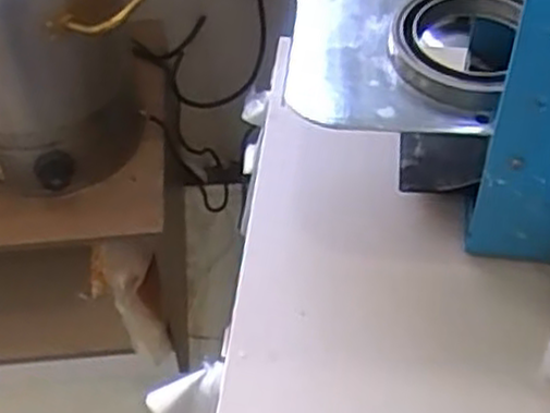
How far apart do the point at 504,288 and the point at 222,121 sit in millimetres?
1045

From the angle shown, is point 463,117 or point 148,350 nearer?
point 463,117

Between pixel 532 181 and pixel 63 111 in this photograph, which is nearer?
pixel 532 181

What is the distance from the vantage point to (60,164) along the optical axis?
3.935 ft

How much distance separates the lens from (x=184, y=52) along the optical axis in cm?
152.0

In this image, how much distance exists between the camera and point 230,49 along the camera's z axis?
1.534 meters

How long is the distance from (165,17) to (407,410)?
109.8 cm

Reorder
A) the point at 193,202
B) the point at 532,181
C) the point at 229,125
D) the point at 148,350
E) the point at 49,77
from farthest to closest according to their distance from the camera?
the point at 193,202
the point at 229,125
the point at 148,350
the point at 49,77
the point at 532,181

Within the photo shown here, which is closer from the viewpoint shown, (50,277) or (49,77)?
(49,77)

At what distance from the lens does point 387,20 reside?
625mm

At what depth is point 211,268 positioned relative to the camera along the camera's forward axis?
1.742 metres

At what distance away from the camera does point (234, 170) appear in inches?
70.69

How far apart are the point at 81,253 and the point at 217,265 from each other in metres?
0.306

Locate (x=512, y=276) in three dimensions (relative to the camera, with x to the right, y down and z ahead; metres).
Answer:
(0.175, 0.051, 0.618)

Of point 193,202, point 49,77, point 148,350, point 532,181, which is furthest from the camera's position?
point 193,202

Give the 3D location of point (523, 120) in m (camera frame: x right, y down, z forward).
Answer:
(0.157, -0.055, 0.523)

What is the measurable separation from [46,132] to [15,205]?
162mm

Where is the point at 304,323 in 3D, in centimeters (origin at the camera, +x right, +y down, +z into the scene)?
(2.1, 8.4, 61.2)

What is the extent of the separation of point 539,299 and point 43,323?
3.700ft

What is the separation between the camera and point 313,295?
2.069ft

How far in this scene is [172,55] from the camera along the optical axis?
1515 millimetres

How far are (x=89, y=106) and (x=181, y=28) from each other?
367 mm

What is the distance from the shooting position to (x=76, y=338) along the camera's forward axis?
151.2 centimetres
